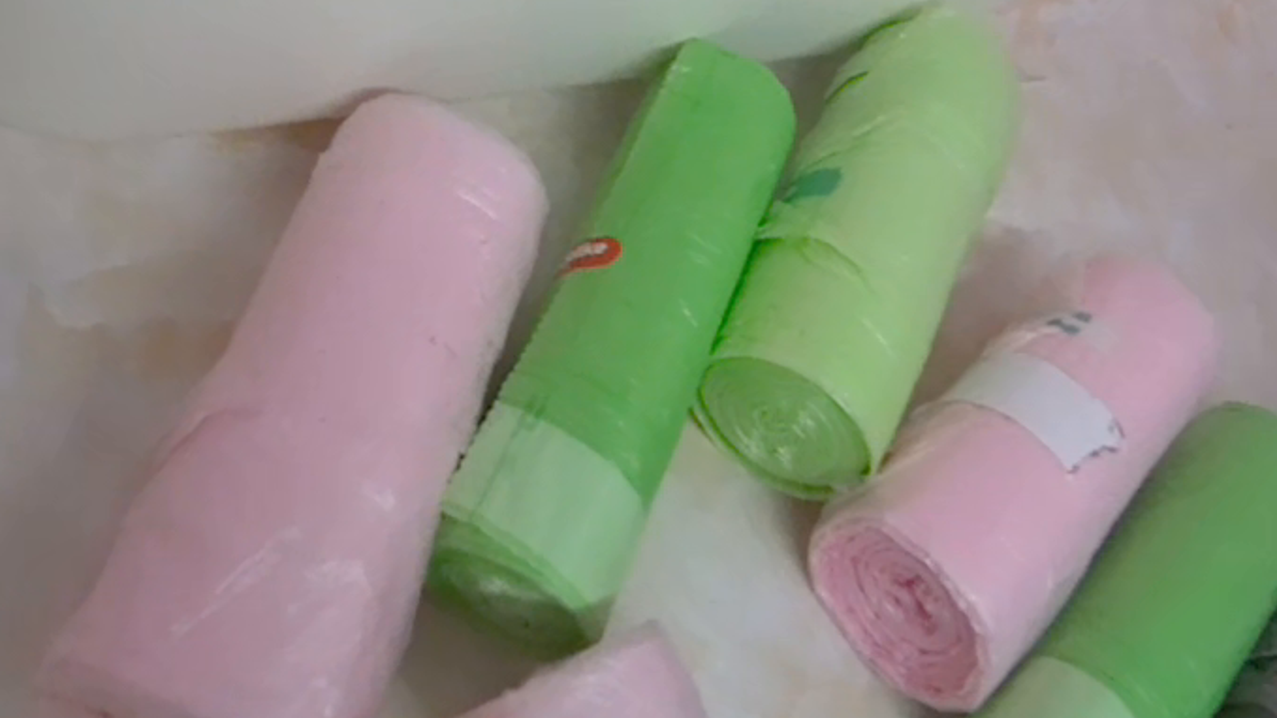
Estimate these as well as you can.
Question: Find the depth of the pink roll @ column 958, row 546.
1: 41.7 cm
2: 28.3 cm
Answer: 2: 28.3 cm

Question: What is the true length of the pink roll @ column 958, row 546, not its size in pixels?
1: 8.1 cm
2: 13.3 cm
3: 21.7 cm
4: 35.4 cm
Answer: 2: 13.3 cm

